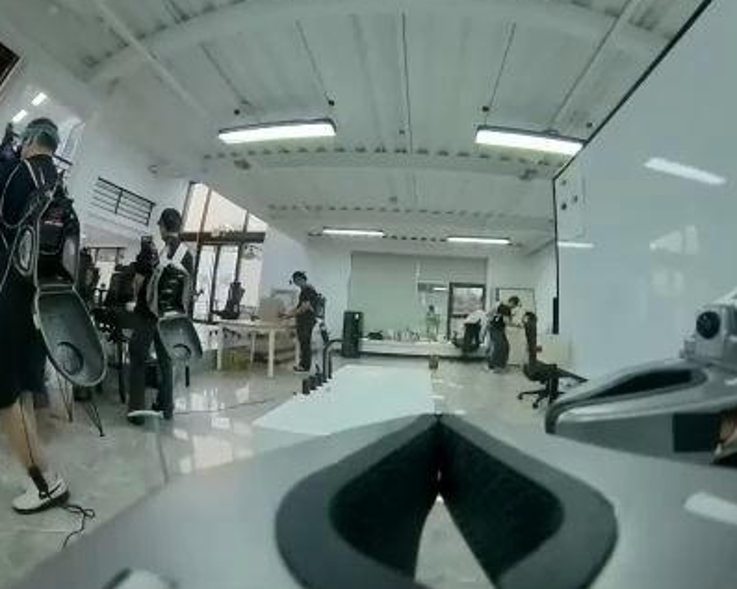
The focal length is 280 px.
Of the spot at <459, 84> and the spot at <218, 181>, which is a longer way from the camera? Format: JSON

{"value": "spot at <218, 181>"}

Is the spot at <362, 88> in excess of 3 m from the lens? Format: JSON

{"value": false}

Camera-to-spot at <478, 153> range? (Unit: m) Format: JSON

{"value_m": 2.6}

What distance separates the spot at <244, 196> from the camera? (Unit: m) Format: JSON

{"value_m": 4.2}

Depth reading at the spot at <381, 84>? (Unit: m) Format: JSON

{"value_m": 1.9}

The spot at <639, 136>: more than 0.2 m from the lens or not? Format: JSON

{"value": true}

